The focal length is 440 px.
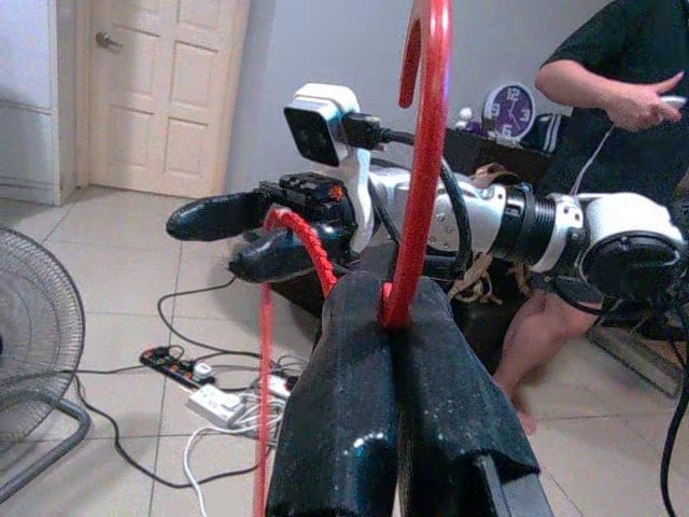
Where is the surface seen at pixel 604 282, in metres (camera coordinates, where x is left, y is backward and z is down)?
(-0.190, -0.321, 0.019)

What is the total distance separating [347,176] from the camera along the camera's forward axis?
29.6cm

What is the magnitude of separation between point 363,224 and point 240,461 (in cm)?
91.5

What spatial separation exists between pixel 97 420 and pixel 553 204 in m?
1.090

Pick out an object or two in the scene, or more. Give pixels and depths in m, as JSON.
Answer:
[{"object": "person", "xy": [613, 96], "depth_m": 0.905}, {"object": "red shaft", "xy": [418, 205], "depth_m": 0.064}]

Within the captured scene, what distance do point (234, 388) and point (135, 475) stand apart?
0.339 m

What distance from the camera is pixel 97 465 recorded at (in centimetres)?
92.8

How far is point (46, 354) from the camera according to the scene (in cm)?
88.3

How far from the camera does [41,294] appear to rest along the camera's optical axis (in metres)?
0.872

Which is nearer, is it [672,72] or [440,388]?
[440,388]

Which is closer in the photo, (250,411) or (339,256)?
(339,256)

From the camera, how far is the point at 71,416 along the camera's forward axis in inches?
39.61

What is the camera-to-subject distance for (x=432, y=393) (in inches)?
2.42

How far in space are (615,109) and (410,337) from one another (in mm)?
1049

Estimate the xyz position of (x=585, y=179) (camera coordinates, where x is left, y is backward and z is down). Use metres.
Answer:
(-0.593, -1.083, -0.195)

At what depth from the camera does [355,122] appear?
0.267 m

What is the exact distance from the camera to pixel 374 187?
1.032 feet

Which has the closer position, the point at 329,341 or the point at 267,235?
the point at 329,341
